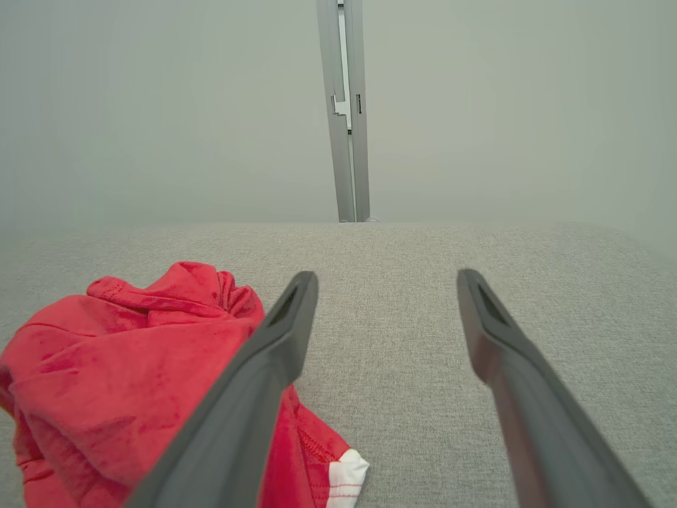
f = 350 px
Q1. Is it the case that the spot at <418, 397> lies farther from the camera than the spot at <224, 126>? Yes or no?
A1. No.

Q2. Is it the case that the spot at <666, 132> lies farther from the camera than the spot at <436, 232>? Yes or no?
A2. Yes.

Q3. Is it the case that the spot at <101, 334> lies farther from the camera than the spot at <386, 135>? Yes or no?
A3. No.

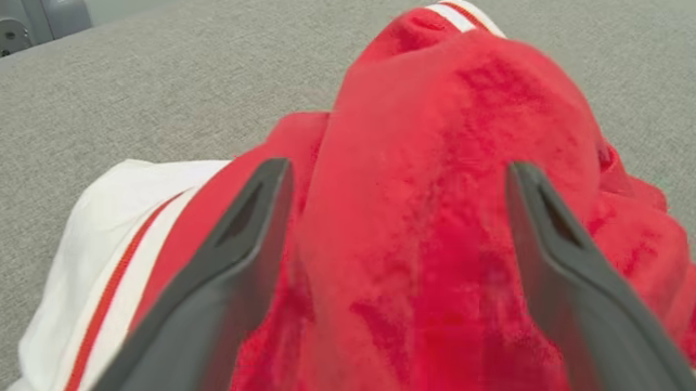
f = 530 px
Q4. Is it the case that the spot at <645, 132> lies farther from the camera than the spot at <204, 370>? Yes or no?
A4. Yes.

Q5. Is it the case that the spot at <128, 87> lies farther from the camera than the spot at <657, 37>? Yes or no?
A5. No.

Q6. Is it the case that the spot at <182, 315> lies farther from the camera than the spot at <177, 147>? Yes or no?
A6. No.

